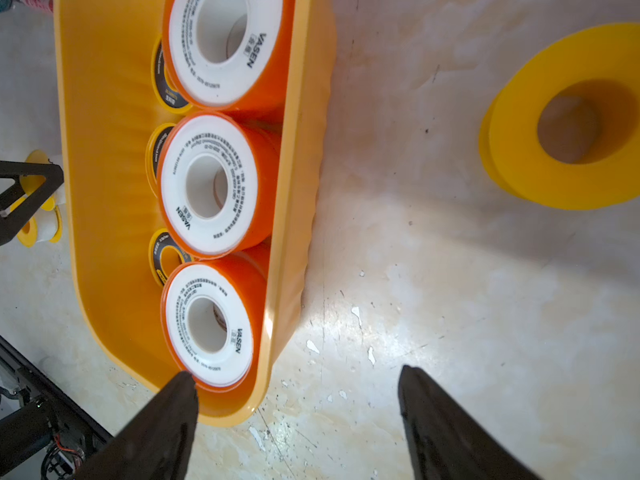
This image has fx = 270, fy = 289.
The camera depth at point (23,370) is 407 mm.
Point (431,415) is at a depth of 81 mm.
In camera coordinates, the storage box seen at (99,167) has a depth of 177 mm.
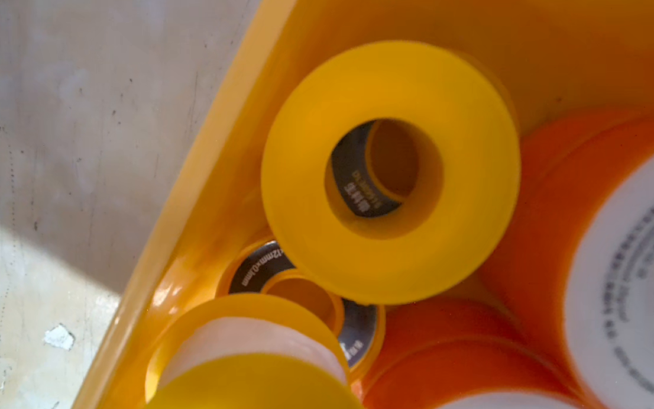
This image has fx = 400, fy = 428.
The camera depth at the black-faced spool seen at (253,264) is 131 mm.
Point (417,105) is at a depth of 99 mm.
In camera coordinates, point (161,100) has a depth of 137 mm.
